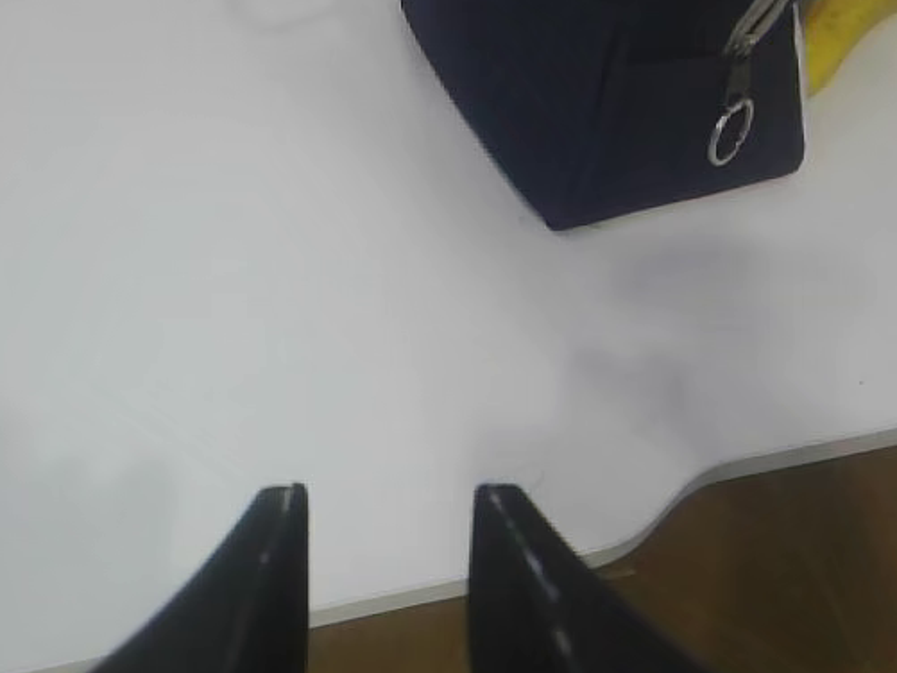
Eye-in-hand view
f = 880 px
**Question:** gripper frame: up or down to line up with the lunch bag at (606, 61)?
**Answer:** It's up in the gripper's frame.

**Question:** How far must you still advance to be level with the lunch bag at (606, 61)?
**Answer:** About 0.287 meters along the axis.

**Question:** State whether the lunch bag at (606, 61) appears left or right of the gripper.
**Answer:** Confirmed: right.

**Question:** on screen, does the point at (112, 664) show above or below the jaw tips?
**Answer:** In the camera image, the point at (112, 664) is below the jaw tips.

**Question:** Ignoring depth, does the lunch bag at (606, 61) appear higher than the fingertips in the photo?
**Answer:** Yes.

